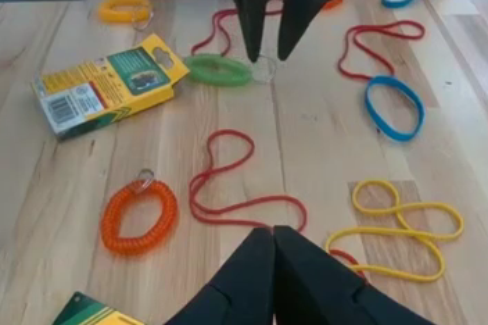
Prompt: lateral offset of the orange coil at 128,246 from the end effector's fingertips. (in millimeters) A rough figure will do. Format: JSON Count left as positive.
Response: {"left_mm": 75}

Prompt: To point directly at the orange coil at 128,246, which way does the arm need to shift in the wrist camera view, upward or downward? Format: JSON
Response: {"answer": "down"}

Prompt: Do you need to move left to be aligned with the yellow-green crayon box at 100,92? Format: JSON
Response: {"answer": true}

Prompt: What is the forward (approach-axis) distance from the jaw tips to the orange coil at 128,246? (in millimeters) A rough figure will do. Format: JSON
Response: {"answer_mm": 141}

